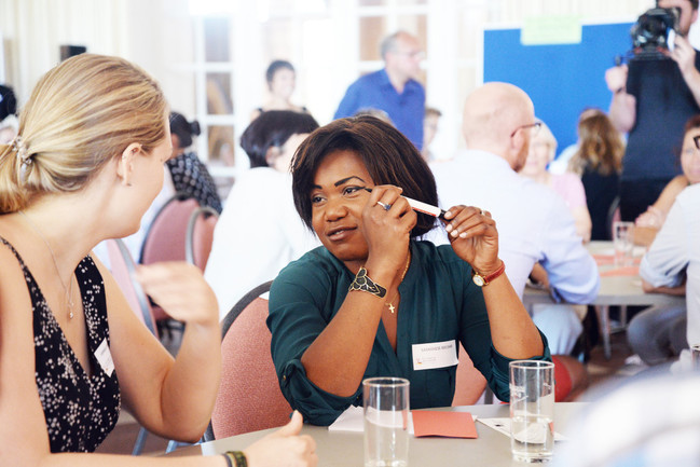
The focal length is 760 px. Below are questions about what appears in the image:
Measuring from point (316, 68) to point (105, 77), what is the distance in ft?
20.5

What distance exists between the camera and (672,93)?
534cm

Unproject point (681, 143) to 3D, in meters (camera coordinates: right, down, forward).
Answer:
(2.30, -0.62, 5.32)

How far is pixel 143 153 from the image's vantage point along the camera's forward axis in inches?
49.1

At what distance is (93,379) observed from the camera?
4.32 ft

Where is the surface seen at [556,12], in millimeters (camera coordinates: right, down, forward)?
(1812, -1945, 6723)

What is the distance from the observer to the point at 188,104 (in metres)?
7.64

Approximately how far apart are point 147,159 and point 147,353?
1.34 ft

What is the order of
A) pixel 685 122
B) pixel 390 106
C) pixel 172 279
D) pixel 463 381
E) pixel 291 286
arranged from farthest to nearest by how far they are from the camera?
pixel 390 106 → pixel 685 122 → pixel 463 381 → pixel 291 286 → pixel 172 279

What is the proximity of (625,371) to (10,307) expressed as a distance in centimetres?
405

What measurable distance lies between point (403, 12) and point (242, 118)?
185cm

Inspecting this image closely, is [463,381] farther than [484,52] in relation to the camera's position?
No

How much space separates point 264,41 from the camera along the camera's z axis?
7.42m

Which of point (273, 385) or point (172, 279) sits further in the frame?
point (273, 385)

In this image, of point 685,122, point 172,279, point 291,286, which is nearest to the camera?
point 172,279

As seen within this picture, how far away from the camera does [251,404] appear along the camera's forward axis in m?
1.60

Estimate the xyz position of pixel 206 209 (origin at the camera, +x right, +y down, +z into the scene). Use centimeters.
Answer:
(-69, -11, 366)

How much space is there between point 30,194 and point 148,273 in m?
0.22

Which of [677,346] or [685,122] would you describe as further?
[685,122]

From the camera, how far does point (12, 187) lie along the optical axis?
119 cm

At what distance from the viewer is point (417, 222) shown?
176 centimetres

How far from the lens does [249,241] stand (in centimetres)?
294

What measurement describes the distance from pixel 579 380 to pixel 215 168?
17.3ft
